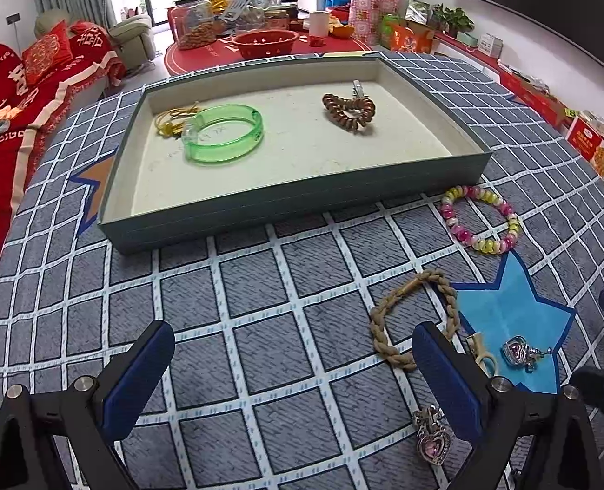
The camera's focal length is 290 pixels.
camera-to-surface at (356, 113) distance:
26.5 centimetres.
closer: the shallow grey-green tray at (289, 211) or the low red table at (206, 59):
The shallow grey-green tray.
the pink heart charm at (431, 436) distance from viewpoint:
10.8 centimetres.
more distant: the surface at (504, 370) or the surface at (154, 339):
The surface at (504, 370).
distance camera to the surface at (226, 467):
10.4 centimetres.
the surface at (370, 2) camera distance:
173.0 centimetres.
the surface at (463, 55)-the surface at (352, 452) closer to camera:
The surface at (352, 452).
